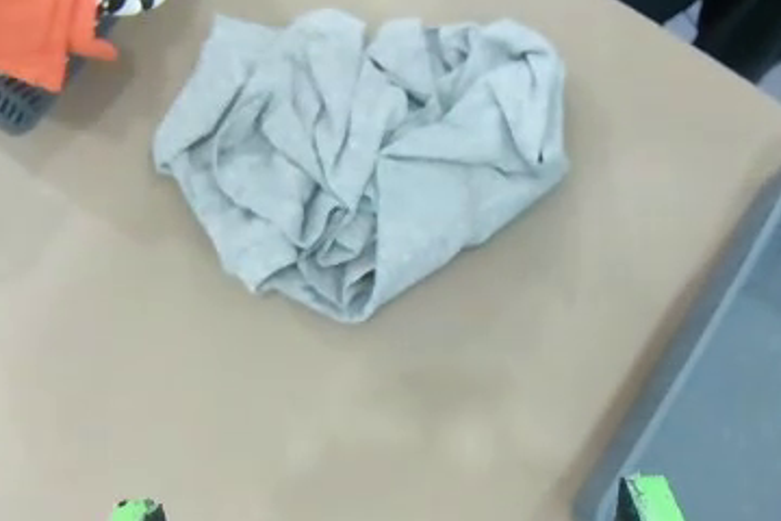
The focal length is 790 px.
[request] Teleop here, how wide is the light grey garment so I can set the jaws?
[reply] It's about 10.6 inches across.
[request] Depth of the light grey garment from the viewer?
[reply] About 18.2 inches from the camera.
